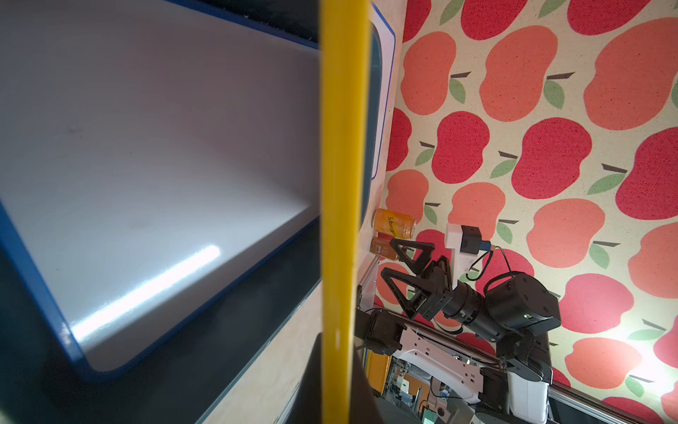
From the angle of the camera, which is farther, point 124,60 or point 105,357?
point 105,357

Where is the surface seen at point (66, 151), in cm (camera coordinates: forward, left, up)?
(11.2, 12.7, 2.5)

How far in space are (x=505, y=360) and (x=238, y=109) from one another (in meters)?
0.462

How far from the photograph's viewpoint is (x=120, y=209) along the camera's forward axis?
0.136 metres

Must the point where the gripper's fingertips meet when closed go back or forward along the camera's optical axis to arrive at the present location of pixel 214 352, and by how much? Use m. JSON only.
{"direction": "forward", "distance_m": 0.084}

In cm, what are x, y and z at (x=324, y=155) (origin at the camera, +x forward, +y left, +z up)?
(4.9, 0.2, 1.0)

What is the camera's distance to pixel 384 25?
0.452 metres

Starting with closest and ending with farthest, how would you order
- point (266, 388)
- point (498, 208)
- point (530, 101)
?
point (266, 388) → point (530, 101) → point (498, 208)

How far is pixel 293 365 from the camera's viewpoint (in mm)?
421

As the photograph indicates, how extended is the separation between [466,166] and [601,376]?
2.261ft

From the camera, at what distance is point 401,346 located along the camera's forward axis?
0.569 meters

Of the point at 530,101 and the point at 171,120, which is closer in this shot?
the point at 171,120

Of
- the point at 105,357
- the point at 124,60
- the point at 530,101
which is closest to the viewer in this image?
the point at 124,60

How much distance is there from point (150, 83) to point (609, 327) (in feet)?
3.412

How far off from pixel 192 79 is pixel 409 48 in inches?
25.47

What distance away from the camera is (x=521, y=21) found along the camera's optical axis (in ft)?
1.709

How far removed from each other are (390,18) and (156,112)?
0.501 m

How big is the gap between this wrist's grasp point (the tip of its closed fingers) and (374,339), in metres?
0.555

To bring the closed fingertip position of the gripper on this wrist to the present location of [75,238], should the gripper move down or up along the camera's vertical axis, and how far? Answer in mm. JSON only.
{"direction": "up", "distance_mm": 36}

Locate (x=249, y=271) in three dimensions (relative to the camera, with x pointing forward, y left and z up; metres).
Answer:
(0.247, 0.089, -0.062)

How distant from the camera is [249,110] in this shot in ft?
0.654

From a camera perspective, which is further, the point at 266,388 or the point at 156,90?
the point at 266,388

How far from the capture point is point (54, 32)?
101 millimetres

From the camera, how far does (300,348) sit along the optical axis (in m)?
0.430

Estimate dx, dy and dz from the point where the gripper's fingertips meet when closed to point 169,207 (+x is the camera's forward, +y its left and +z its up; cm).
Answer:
(6.4, 11.2, 5.1)

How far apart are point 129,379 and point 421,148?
0.725 metres

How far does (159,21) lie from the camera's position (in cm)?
13.2
